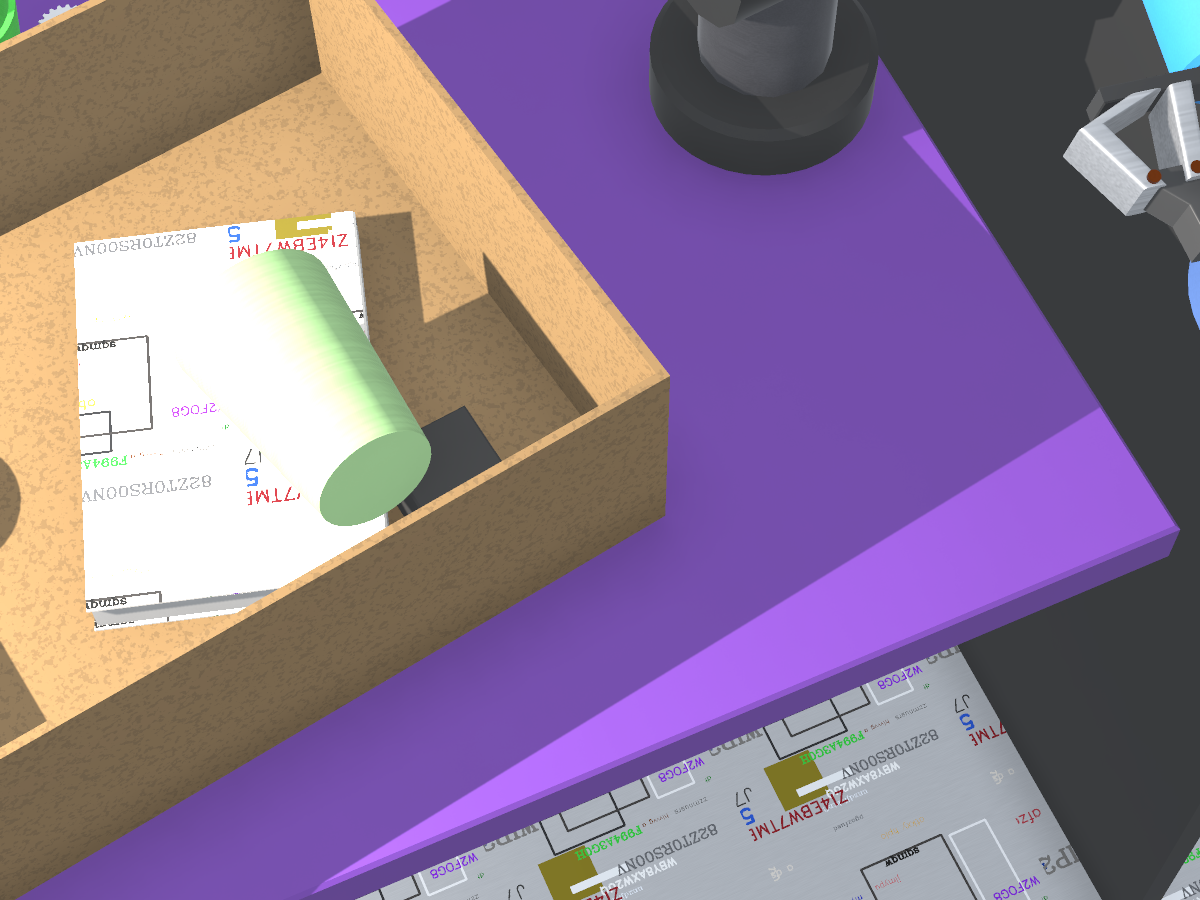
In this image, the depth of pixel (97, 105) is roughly 1.088 m.
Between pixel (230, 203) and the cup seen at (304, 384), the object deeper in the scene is pixel (230, 203).
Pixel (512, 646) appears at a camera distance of 1.016 m.
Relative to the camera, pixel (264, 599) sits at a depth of 0.895 m.
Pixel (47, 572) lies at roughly 1.032 m from the camera.
